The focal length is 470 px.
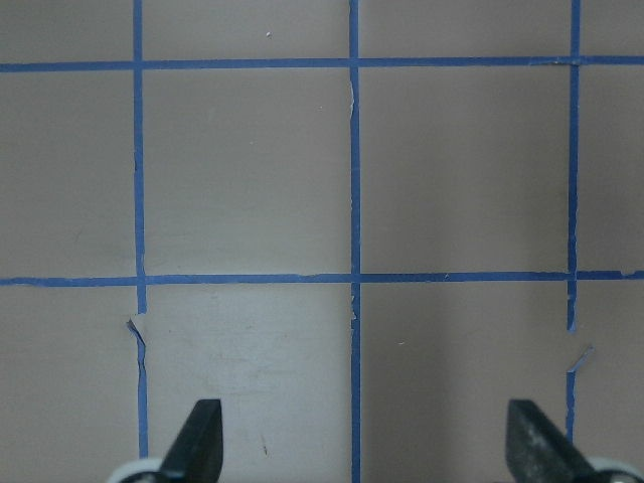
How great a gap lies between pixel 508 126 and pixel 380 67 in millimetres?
156

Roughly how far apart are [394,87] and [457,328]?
0.913 feet

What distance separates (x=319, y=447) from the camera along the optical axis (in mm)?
527

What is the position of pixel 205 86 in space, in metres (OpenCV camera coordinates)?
(-0.134, -0.172, 0.516)

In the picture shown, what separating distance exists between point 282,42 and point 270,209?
18.5 centimetres

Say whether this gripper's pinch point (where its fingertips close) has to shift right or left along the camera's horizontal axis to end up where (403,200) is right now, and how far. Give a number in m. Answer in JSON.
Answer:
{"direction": "right", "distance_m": 0.073}

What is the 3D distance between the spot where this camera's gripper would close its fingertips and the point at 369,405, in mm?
388

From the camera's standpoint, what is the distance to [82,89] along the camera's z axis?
0.517m

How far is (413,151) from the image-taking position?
517 millimetres

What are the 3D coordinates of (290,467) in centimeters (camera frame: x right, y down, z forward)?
(-4.1, 25.8, 52.8)

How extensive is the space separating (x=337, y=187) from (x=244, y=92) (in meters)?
0.148

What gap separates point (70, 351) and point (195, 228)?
0.199 meters

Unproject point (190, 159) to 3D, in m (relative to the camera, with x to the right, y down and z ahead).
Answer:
(-0.151, -0.091, 0.519)

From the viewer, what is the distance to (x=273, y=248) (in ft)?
1.707

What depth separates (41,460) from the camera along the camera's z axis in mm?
529

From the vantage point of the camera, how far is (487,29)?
51.3 cm

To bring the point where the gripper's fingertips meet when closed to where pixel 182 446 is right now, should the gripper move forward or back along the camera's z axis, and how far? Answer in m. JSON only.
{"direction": "back", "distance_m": 0.043}

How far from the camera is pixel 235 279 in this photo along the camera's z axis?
522mm

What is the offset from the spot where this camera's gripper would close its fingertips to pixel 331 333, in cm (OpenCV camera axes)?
(-0.6, 4.6, 36.3)

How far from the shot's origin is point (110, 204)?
20.50 inches

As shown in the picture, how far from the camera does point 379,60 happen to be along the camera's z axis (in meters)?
0.515

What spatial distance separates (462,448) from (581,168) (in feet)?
1.120
